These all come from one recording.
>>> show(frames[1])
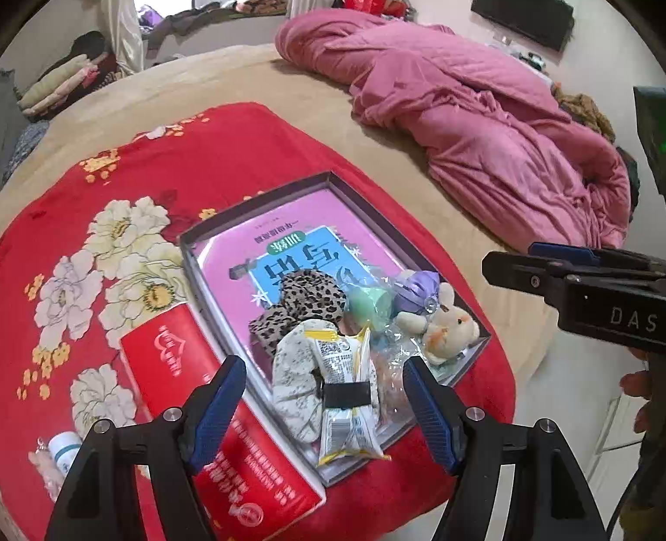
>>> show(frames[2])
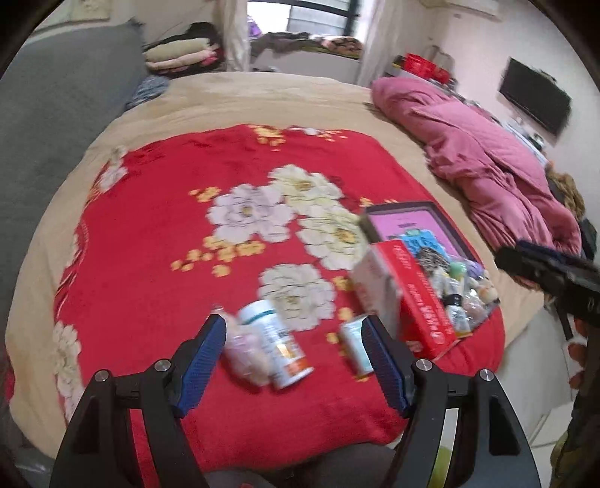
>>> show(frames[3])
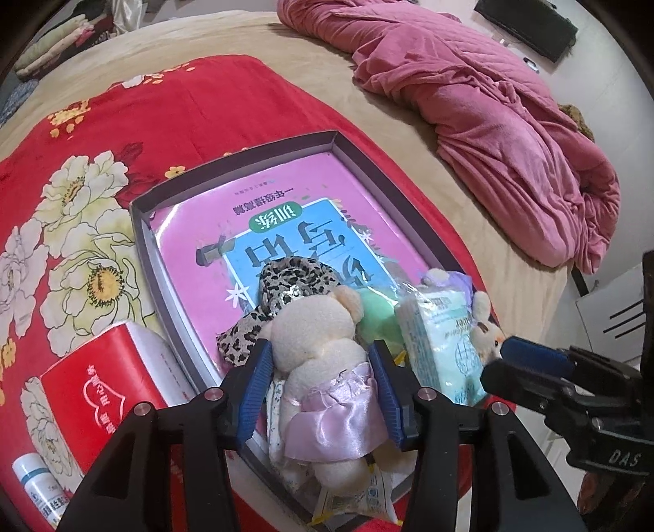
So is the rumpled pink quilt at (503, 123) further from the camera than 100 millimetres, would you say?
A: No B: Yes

B

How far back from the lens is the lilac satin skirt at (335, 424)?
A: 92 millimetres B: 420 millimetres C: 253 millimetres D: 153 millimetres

A

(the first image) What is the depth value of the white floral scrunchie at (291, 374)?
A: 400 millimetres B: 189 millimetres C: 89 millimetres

B

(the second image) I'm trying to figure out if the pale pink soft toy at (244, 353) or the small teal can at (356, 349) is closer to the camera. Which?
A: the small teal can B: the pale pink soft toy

B

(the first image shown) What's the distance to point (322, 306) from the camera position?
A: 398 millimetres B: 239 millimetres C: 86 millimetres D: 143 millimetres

B

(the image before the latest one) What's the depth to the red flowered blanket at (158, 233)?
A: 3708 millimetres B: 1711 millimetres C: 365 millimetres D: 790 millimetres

C

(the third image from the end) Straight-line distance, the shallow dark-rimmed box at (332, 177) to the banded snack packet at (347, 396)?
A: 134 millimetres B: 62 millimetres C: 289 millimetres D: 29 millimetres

C

